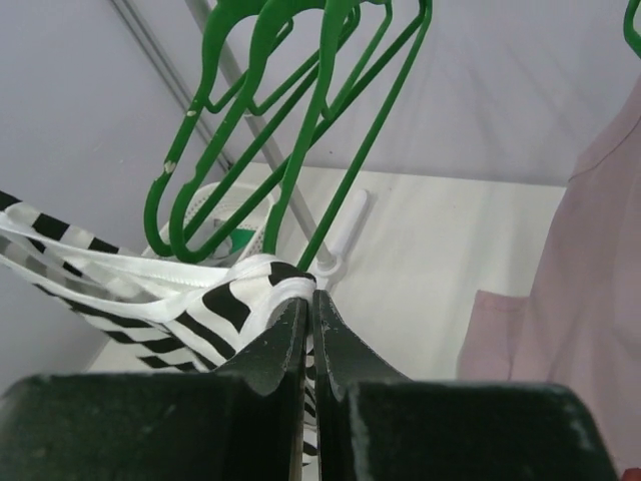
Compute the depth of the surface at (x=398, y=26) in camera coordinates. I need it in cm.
Its depth is about 59.9cm.

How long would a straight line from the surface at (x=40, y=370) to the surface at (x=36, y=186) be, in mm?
About 363mm apart.

